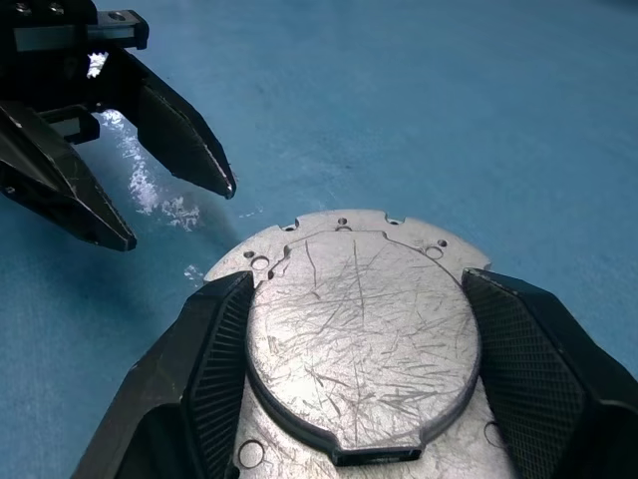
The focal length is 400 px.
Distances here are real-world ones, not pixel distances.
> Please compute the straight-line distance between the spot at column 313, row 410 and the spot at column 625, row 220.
About 18.8 cm apart.
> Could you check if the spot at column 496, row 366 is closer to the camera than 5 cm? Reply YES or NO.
NO
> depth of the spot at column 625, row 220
The spot at column 625, row 220 sits about 18.4 cm away.
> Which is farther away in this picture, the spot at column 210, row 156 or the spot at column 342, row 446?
the spot at column 210, row 156
